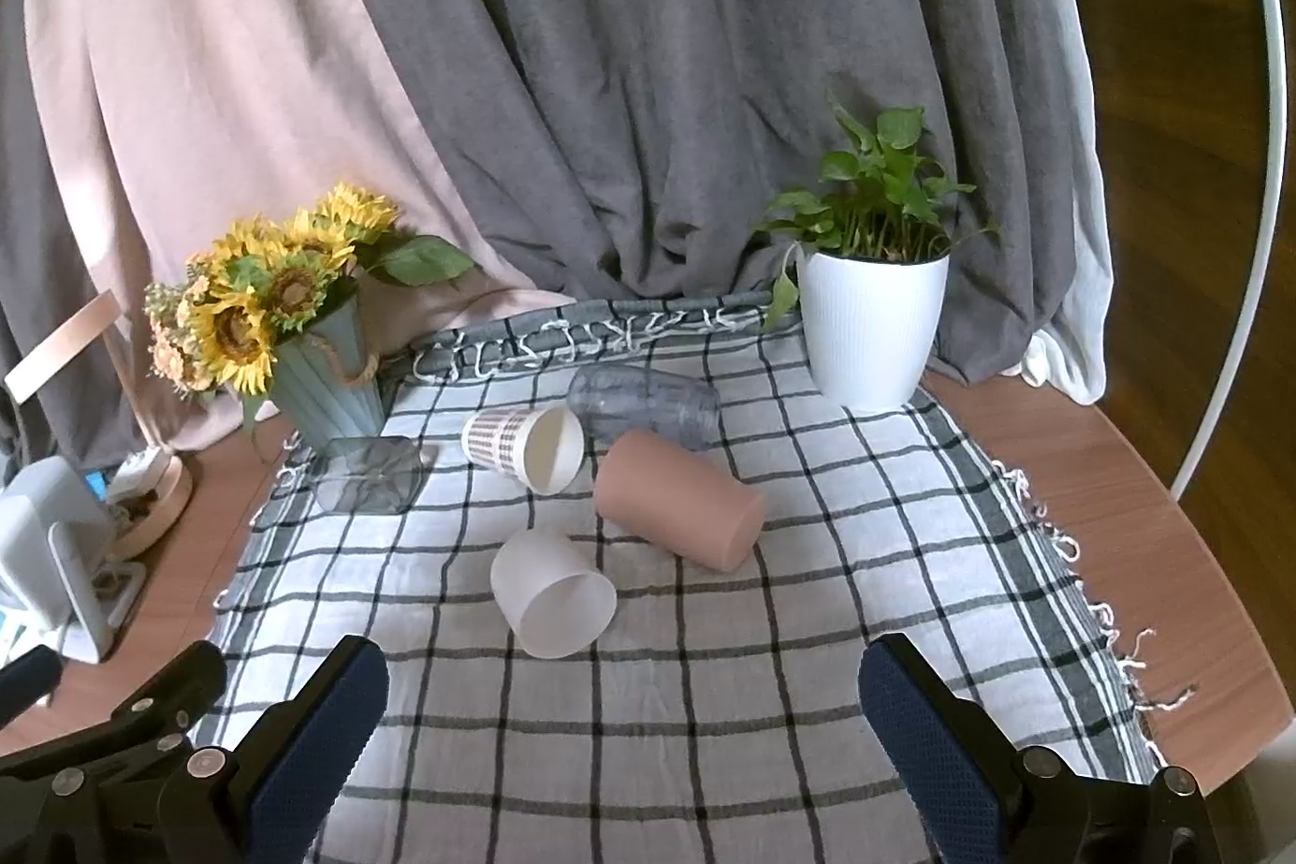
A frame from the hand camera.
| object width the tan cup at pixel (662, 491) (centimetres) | 7 |
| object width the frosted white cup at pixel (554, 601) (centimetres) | 8 |
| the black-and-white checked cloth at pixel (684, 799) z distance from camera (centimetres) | 27 |
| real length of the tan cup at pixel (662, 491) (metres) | 0.12 |
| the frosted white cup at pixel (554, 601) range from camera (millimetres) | 333 |
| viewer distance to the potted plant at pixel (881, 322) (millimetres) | 428 |
